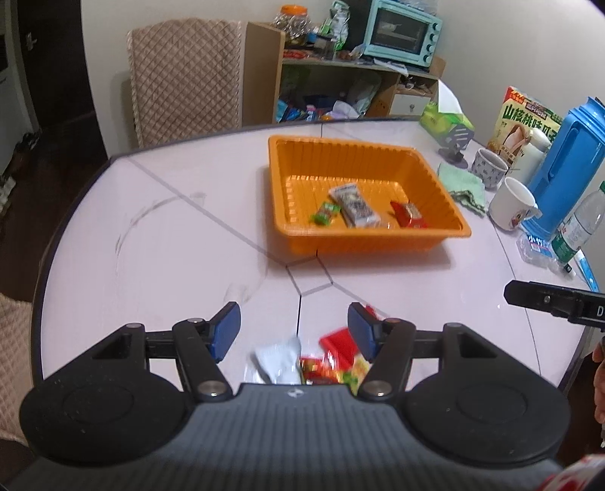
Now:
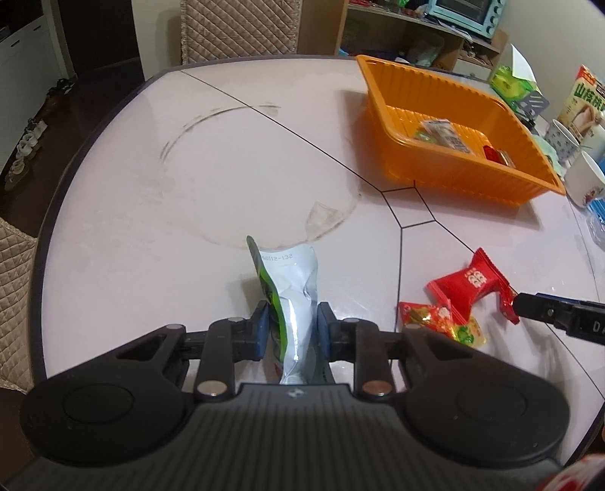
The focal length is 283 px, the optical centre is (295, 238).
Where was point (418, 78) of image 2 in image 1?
[326, 149]
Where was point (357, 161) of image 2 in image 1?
[268, 240]
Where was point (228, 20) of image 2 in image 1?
[174, 84]
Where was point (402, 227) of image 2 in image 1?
[301, 295]
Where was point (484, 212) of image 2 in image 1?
[386, 266]
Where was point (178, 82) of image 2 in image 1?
[127, 171]
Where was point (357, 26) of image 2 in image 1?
[297, 73]
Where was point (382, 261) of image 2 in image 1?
[283, 325]
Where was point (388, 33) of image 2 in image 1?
[328, 76]
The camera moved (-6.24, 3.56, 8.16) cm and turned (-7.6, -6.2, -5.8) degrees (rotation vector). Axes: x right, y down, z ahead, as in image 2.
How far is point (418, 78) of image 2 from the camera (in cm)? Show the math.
In image 1: (326, 149)
Lens distortion: too large to triangulate
Estimated depth ≈ 33.8 cm
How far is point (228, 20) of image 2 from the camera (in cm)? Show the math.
In image 1: (174, 84)
Lens distortion: too large to triangulate
Estimated depth ≈ 76.6 cm
